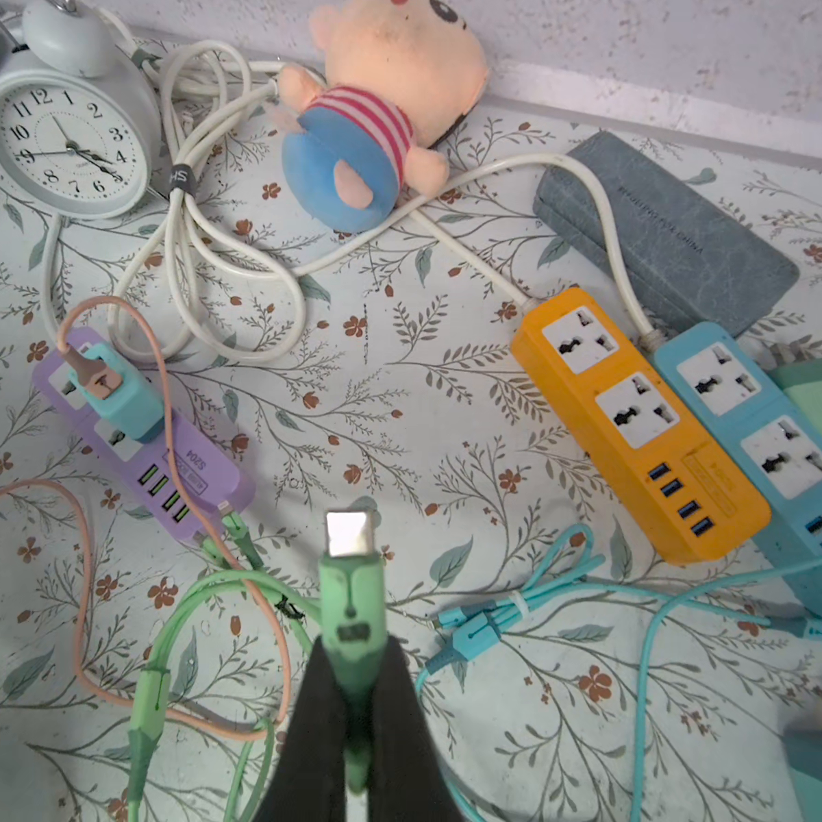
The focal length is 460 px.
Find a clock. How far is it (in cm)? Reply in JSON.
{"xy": [68, 104], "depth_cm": 30.6}
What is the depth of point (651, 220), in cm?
30.8
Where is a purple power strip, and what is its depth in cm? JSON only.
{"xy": [214, 477], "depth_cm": 26.6}
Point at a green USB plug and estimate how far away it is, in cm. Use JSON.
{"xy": [355, 638], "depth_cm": 7.7}
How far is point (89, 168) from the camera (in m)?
0.343
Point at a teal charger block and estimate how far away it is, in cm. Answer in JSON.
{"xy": [131, 409], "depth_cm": 24.5}
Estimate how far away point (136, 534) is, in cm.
28.8
